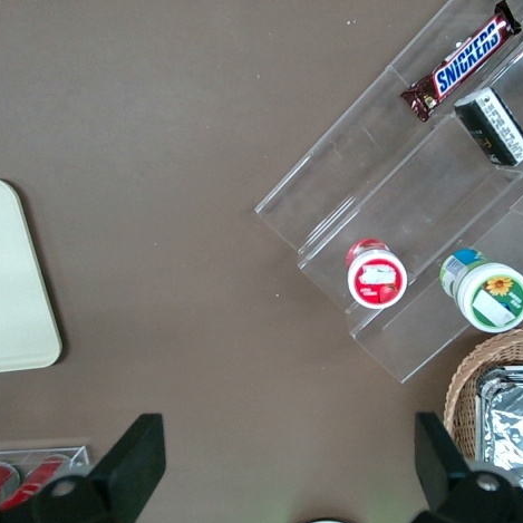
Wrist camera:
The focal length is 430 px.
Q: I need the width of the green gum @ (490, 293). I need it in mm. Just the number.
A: 51
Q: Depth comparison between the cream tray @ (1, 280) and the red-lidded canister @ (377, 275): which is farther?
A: cream tray
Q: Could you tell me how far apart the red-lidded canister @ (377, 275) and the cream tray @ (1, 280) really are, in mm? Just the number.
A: 521
